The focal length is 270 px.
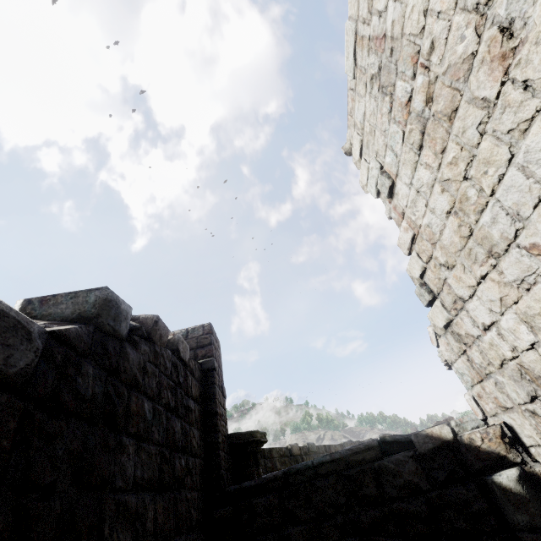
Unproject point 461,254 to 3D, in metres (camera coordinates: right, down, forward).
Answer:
(2.48, -0.20, 3.53)

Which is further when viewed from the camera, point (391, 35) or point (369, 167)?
point (369, 167)

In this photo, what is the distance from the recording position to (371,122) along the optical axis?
15.4 ft

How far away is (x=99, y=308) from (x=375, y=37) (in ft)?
16.5

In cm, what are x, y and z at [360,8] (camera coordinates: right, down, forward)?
(132, -384, 397)

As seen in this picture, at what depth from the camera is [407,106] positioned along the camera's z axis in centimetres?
365

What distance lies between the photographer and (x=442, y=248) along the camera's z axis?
12.7 ft

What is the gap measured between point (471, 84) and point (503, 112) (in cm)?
47

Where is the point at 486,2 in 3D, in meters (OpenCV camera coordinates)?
(1.80, -2.24, 2.25)

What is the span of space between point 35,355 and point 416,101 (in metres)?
4.69

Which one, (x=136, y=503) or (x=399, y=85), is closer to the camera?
(x=136, y=503)

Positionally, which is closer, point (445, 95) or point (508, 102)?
point (508, 102)

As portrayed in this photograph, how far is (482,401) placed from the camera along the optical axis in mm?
4094

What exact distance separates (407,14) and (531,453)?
554 cm

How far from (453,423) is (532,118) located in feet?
17.5

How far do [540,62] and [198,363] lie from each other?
6.78 m

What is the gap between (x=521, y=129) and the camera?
2.30 metres

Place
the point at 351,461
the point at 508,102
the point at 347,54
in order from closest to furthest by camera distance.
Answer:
the point at 508,102, the point at 351,461, the point at 347,54

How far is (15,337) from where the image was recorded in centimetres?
172

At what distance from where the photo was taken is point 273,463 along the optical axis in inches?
381

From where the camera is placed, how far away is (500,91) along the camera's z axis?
93.4 inches

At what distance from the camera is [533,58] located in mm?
2053

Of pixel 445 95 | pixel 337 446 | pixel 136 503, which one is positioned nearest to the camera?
pixel 136 503
